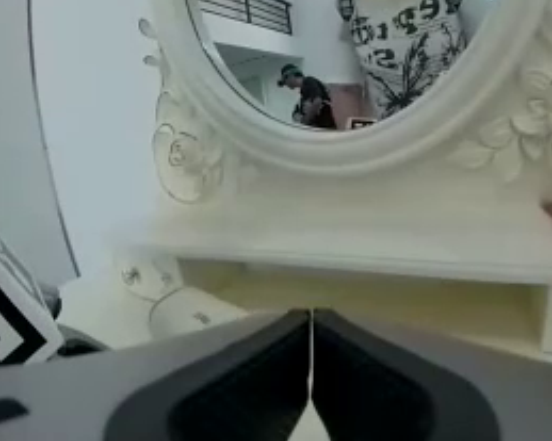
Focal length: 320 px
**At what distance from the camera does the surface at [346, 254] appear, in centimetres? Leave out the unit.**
27.8

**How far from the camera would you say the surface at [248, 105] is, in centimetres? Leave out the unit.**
39.6

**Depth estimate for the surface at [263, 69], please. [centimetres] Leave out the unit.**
39.4

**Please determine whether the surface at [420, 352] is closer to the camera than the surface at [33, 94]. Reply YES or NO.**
YES

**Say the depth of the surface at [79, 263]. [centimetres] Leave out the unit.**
94.6

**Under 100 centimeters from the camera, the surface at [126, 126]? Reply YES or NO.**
YES

